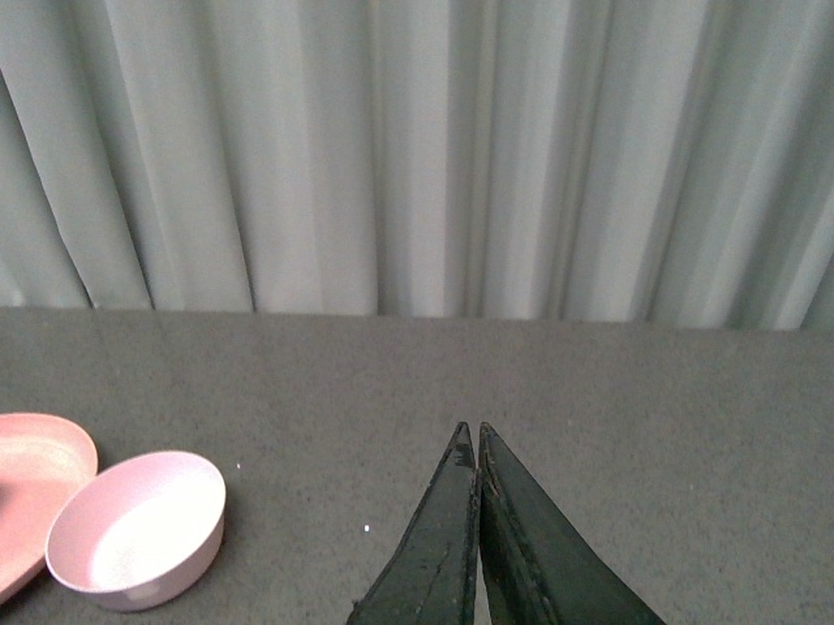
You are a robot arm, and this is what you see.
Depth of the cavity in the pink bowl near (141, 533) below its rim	0.04 m
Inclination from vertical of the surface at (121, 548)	85°
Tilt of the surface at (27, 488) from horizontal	0°
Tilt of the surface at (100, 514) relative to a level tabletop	71°
